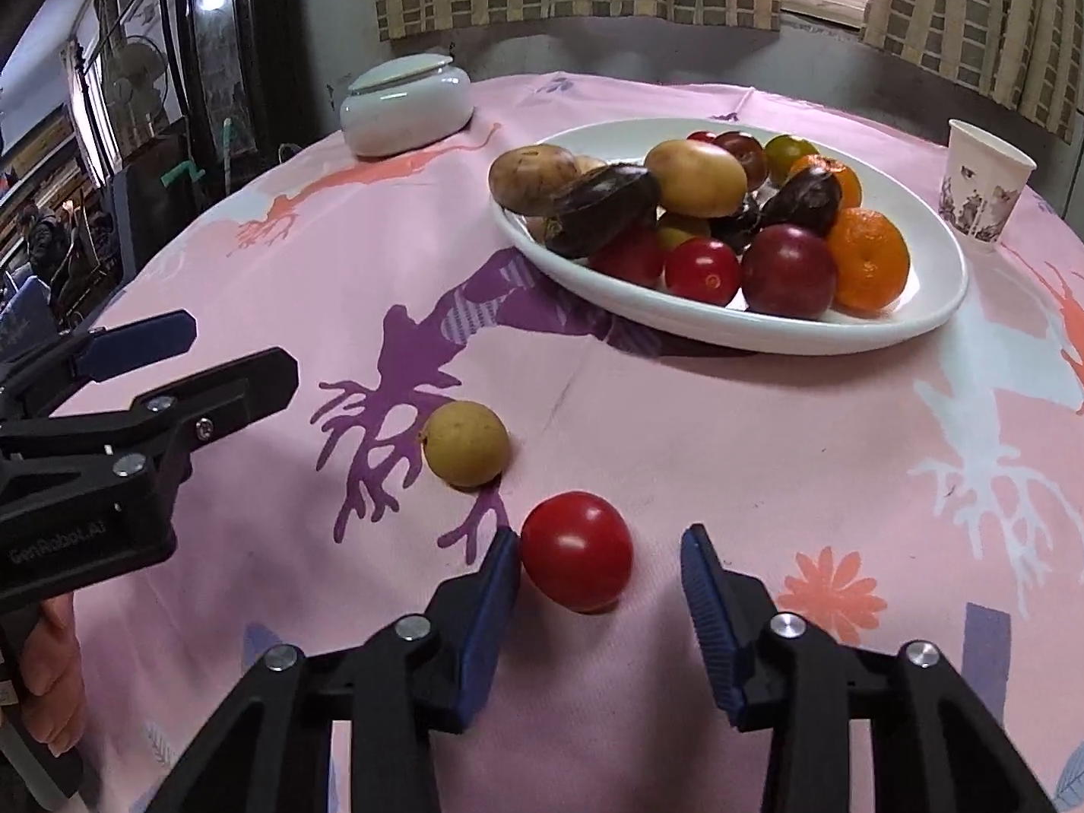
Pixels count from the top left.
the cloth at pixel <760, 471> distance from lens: 145 mm.
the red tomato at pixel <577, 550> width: 31 mm.
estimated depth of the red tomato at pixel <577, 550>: 109 mm.
